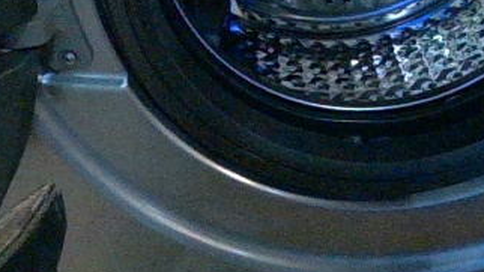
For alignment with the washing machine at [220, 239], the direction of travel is left.
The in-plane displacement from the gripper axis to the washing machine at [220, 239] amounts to 3.1 centimetres left and 26.2 centimetres down.
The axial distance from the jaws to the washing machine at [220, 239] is 26.8 centimetres.
